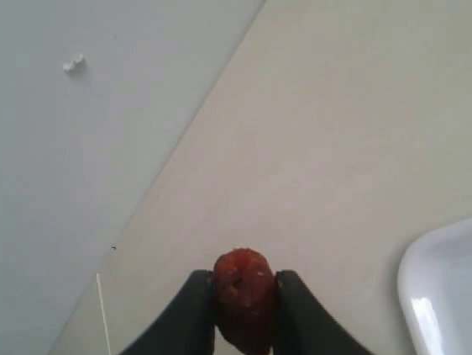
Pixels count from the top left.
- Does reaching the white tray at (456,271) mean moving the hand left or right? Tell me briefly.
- Confirmed: right.
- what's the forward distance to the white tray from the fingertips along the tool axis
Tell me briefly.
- 0.066m forward.
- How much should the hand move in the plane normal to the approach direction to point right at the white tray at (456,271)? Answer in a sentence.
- It's 0.101m right and 0.034m down in the gripper's frame.
